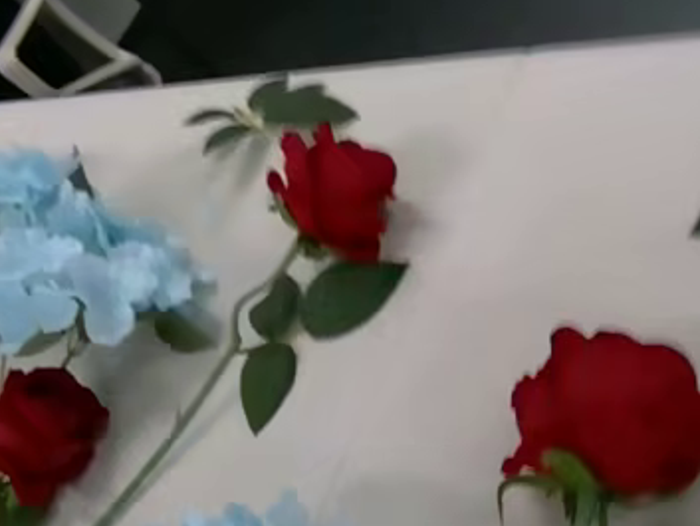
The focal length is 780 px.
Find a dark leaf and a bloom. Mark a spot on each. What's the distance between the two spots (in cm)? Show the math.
Dark leaf: pixel (264, 380), depth ≈ 49.0 cm
Bloom: pixel (629, 415), depth ≈ 29.4 cm
Offset across the image ≈ 16.7 cm
Depth offset = 49.0 − 29.4 = 19.6 cm
Straight-line distance = √(offset across the image² + depth offset²) = √(16.7² + 19.6²) = 25.7 cm
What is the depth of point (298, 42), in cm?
218.9
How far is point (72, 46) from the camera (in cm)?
142.3
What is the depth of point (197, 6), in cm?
263.0
